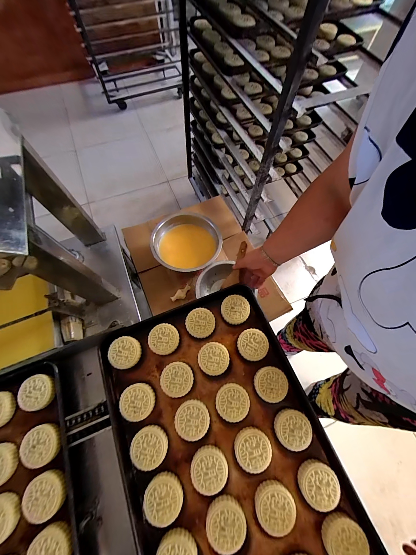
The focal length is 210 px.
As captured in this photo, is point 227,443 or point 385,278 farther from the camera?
point 227,443

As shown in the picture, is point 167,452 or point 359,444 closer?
point 167,452

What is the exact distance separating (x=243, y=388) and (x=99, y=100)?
2505 mm

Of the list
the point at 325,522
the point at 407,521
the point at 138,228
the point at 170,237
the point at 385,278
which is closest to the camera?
the point at 385,278

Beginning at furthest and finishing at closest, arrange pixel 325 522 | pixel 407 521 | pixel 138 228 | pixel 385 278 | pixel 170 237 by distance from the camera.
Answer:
pixel 407 521 > pixel 138 228 > pixel 170 237 > pixel 325 522 > pixel 385 278

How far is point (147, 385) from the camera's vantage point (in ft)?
1.575

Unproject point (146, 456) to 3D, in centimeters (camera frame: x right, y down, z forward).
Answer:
(-12.0, 35.1, 42.2)

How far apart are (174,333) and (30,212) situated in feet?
1.310

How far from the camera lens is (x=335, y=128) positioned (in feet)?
6.049

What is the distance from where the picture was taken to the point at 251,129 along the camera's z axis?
1049mm

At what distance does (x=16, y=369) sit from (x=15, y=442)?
0.488ft

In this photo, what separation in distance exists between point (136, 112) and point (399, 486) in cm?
296.5

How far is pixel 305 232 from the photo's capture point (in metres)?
0.453

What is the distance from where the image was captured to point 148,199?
1.537 m

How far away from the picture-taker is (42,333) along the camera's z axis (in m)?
0.506

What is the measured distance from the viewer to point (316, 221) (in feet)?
1.389

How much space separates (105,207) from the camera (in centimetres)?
150.0

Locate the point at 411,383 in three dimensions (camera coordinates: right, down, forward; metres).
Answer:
(0.227, 0.118, 0.239)

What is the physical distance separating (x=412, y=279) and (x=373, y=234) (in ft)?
0.191

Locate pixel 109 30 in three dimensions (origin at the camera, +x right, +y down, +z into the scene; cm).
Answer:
(-78.9, -197.5, 171.7)

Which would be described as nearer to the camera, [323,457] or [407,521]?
[323,457]

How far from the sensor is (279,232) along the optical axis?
1.586 ft

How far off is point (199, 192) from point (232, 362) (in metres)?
1.323
